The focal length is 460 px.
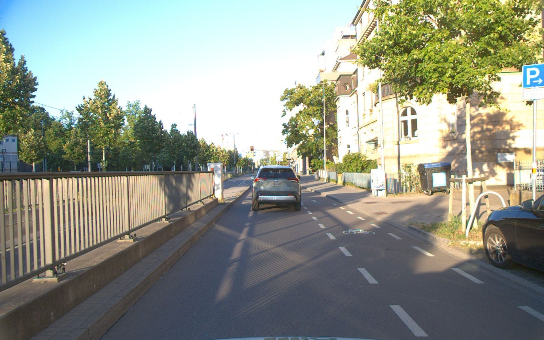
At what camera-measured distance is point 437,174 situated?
2109 centimetres

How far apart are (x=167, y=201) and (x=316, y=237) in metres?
3.51

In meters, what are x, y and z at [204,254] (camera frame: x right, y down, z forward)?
(-1.34, 1.54, 8.50)

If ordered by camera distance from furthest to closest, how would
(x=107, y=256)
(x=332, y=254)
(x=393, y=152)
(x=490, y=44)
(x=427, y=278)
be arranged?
1. (x=393, y=152)
2. (x=490, y=44)
3. (x=332, y=254)
4. (x=427, y=278)
5. (x=107, y=256)

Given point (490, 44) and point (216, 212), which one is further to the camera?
point (216, 212)

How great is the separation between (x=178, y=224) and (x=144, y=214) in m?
1.97

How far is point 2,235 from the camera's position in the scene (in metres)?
3.61

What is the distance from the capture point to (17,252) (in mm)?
3885

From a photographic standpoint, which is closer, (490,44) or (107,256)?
(107,256)

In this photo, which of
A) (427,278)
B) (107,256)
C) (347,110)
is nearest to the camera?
(107,256)

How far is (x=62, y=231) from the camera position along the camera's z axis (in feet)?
15.4

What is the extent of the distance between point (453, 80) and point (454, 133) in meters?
15.9

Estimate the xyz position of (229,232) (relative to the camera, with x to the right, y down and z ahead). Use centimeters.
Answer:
(-119, 157, 1161)

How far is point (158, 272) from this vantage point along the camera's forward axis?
6.35 m

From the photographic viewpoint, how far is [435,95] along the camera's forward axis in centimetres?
980

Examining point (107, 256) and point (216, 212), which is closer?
point (107, 256)

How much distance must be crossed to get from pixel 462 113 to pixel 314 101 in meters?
39.2

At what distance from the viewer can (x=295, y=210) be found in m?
16.4

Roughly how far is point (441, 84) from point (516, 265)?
4069 millimetres

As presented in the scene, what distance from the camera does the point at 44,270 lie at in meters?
4.31

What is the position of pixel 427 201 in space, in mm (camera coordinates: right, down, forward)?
(6151, 1323, 18599)

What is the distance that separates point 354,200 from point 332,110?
137 ft

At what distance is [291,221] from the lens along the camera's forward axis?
14.2 meters
